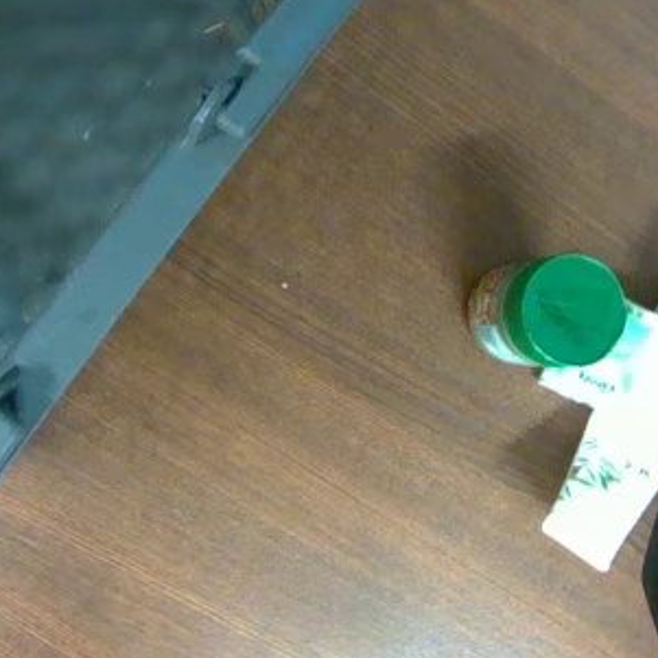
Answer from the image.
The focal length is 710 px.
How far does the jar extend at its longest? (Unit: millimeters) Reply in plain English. In the real world, the longest dimension of the jar is about 95 mm.
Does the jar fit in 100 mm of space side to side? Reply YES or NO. YES.
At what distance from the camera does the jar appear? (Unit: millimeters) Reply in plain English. In camera coordinates, the jar has a depth of 405 mm.
